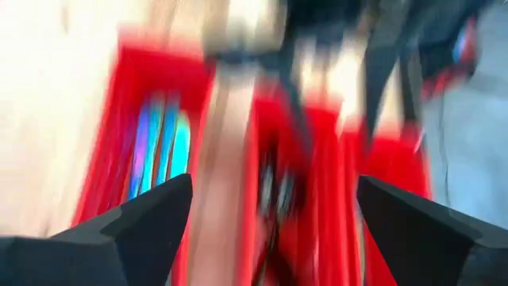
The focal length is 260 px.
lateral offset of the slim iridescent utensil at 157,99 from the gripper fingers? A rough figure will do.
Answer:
Something like 5 inches to the left.
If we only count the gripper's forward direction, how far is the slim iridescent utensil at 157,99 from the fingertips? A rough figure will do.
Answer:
10 inches more.
